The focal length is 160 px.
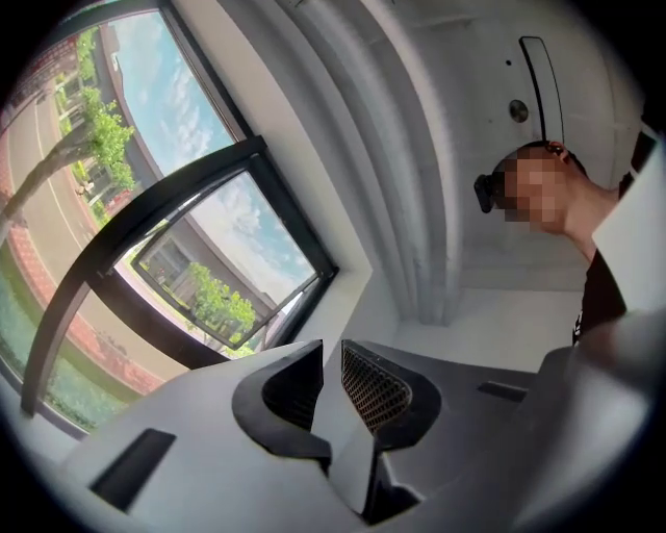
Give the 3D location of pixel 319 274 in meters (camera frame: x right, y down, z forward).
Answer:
(-0.082, 0.053, 0.986)

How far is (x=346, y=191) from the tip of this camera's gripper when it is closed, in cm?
70.7

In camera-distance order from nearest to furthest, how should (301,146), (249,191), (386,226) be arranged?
1. (301,146)
2. (249,191)
3. (386,226)

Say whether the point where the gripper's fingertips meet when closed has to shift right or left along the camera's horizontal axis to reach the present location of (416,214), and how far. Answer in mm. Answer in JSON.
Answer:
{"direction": "right", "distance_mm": 421}

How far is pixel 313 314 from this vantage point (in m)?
0.879

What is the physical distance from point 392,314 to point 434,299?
15.56 inches

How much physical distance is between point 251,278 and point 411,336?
5.089 ft

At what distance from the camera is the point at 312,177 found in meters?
0.634

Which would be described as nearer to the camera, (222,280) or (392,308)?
(222,280)

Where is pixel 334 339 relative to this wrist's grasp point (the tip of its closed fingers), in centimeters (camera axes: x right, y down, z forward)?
(0.0, 29.5, 58.7)

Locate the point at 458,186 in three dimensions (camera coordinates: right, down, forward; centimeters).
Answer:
(55.1, -34.8, 53.8)

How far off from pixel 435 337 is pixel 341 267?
1.219m

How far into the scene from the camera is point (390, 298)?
1.266 m

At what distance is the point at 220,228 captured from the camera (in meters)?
0.656

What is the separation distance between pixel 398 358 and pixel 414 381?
1.8cm

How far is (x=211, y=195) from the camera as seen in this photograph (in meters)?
0.583

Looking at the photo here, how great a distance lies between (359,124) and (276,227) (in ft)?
2.202

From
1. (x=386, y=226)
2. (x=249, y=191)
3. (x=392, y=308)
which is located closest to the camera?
(x=249, y=191)

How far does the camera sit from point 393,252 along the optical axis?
100.7cm

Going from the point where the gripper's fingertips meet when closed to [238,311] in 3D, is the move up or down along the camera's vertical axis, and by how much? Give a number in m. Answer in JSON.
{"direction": "down", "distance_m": 0.214}

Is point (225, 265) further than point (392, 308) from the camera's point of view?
No

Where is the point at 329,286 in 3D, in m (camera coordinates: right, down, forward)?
(-0.023, 0.135, 1.001)

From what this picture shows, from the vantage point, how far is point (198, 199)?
534mm

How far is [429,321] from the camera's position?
1360 mm

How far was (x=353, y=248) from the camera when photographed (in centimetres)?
84.3

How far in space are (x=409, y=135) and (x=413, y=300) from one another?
1.190 m

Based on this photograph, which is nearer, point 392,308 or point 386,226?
point 386,226
